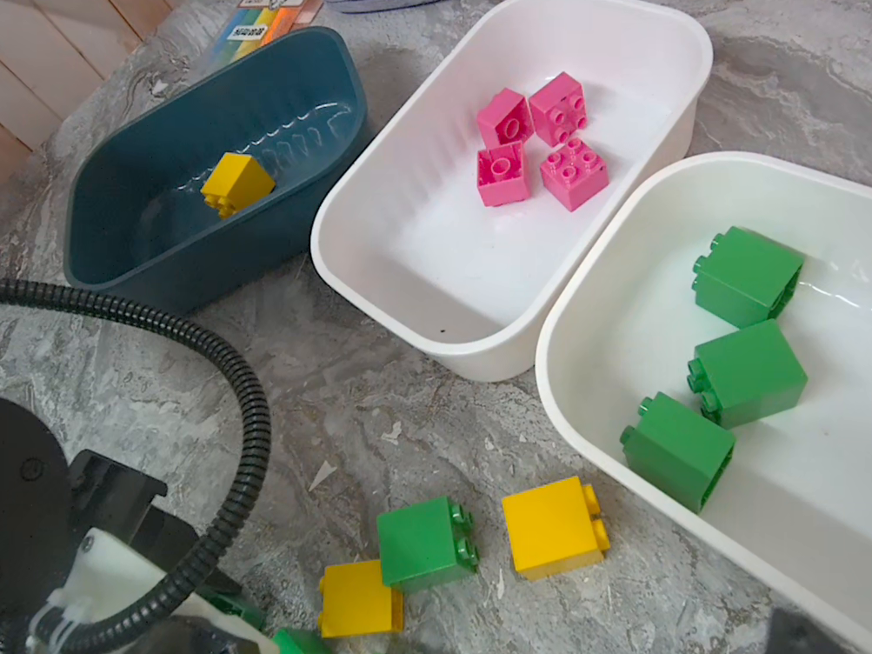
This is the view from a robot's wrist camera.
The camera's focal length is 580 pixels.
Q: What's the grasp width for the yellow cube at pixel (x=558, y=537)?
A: About 4.1 centimeters across.
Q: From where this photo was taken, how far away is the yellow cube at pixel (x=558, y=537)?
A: Close to 26.4 centimeters.
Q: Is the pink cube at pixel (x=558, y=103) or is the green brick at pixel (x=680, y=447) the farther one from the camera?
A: Probably the pink cube.
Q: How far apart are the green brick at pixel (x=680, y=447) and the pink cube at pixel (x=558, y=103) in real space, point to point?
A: Around 22.8 centimeters, point to point.
